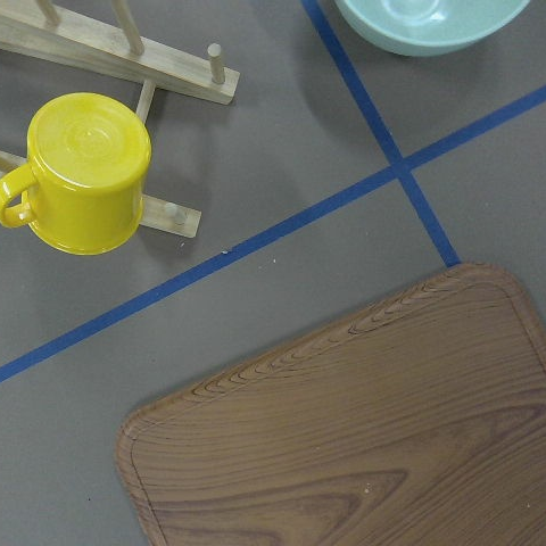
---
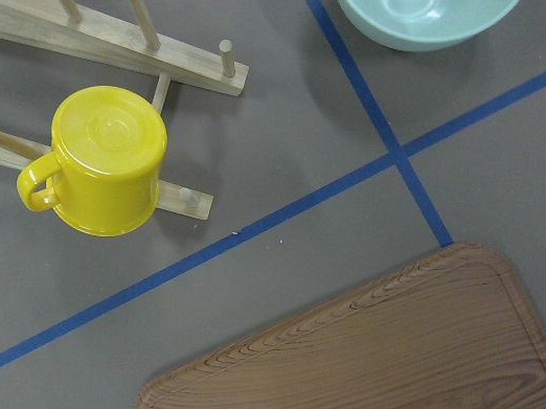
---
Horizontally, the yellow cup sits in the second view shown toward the left.
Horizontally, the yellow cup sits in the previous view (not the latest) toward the left.
